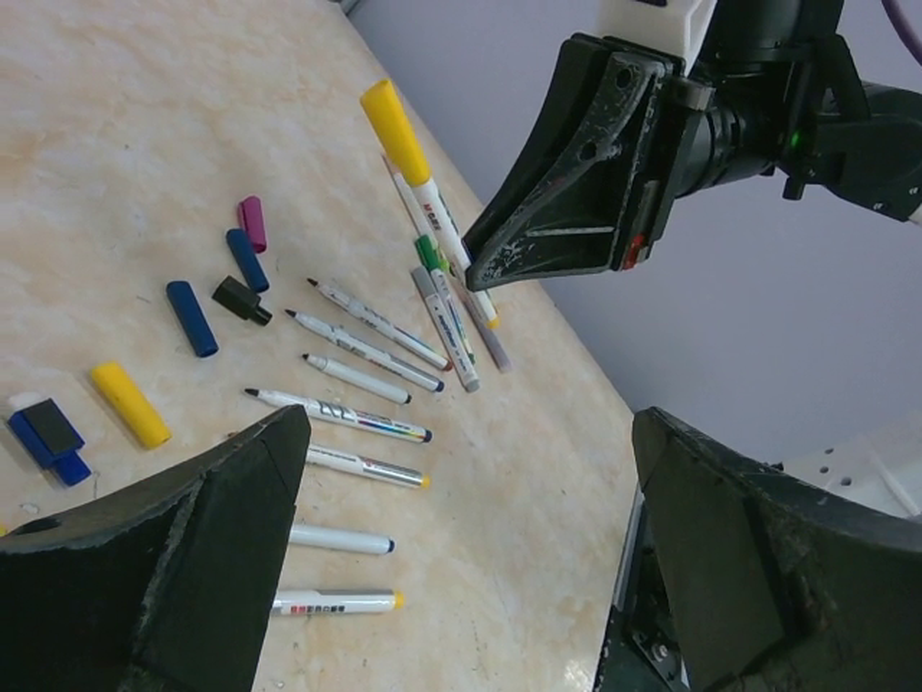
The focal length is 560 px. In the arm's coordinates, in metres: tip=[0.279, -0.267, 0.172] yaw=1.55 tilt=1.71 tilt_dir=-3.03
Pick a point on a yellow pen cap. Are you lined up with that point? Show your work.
Yellow pen cap: at (110, 378)
Where the gripper would land, going straight down: (200, 619)
Error right in the image ≈ -0.080 m
Error up in the image ≈ 0.071 m
Image right, in the arm's axes = (cos(yaw), sin(yaw)) = (cos(1.55), sin(1.55)) = (0.021, 1.000)
Image up, in the arm's axes = (-sin(yaw), cos(yaw)) = (-1.000, 0.021)
Move = error right × image right + error up × image up = -0.080 × (0.021, 1.000) + 0.071 × (-1.000, 0.021) = (-0.073, -0.079) m
New position = tip + move = (0.279, -0.267) + (-0.073, -0.079) = (0.206, -0.346) m
Length of the move = √((-0.073)² + (-0.079)²) = 0.108 m
Lined up (within 0.02 m)? 0.108 ≥ 0.02, so no
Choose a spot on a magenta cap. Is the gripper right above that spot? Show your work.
Magenta cap: at (251, 208)
Where the gripper would land, going straight down: (200, 619)
Error right in the image ≈ -0.073 m, after correcting for the viewing angle (in raw pixels, the point is right of the landing spot)
Error up in the image ≈ 0.241 m
Image right, in the arm's axes = (cos(yaw), sin(yaw)) = (cos(1.55), sin(1.55)) = (0.021, 1.000)
Image up, in the arm's axes = (-sin(yaw), cos(yaw)) = (-1.000, 0.021)
Move = error right × image right + error up × image up = -0.073 × (0.021, 1.000) + 0.241 × (-1.000, 0.021) = (-0.243, -0.068) m
New position = tip + move = (0.279, -0.267) + (-0.243, -0.068) = (0.036, -0.335) m
Length of the move = √((-0.243)² + (-0.068)²) = 0.252 m
Lined up (within 0.02 m)? 0.252 ≥ 0.02, so no
